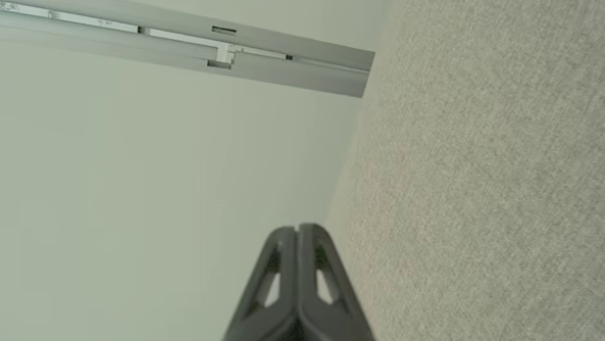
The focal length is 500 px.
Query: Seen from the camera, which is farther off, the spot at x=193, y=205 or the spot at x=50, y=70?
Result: The spot at x=193, y=205
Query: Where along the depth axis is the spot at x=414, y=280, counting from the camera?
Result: Approx. 286 mm
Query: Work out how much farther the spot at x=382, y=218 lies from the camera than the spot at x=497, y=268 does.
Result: Approx. 129 mm
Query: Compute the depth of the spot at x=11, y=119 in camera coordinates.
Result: Approx. 729 mm
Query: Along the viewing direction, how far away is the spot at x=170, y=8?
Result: Approx. 721 mm
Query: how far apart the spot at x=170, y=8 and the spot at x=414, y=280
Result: Approx. 581 mm
